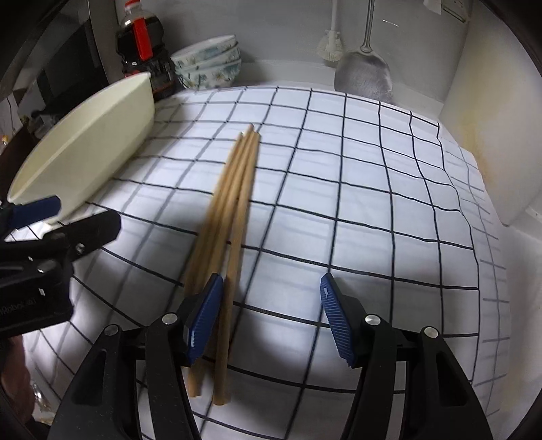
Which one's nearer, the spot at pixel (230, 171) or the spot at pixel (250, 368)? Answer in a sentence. Of the spot at pixel (230, 171) and the spot at pixel (250, 368), the shallower in depth is the spot at pixel (250, 368).
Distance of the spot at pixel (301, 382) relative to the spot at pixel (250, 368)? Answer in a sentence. The actual distance between the spot at pixel (250, 368) and the spot at pixel (301, 382) is close to 3.0cm.
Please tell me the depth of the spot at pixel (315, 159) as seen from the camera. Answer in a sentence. The camera sees the spot at pixel (315, 159) at a depth of 18.8cm.
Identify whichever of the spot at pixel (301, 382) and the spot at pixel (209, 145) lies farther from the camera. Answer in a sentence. As for the spot at pixel (301, 382) and the spot at pixel (209, 145), the farther away is the spot at pixel (209, 145).
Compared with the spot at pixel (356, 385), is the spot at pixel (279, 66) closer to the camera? no
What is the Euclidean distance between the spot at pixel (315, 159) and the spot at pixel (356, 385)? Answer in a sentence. In the real scene, the spot at pixel (315, 159) and the spot at pixel (356, 385) are separated by 18.7cm, point to point.
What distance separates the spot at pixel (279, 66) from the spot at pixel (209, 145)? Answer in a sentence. The vector from the spot at pixel (279, 66) to the spot at pixel (209, 145) has a length of 25.5cm.
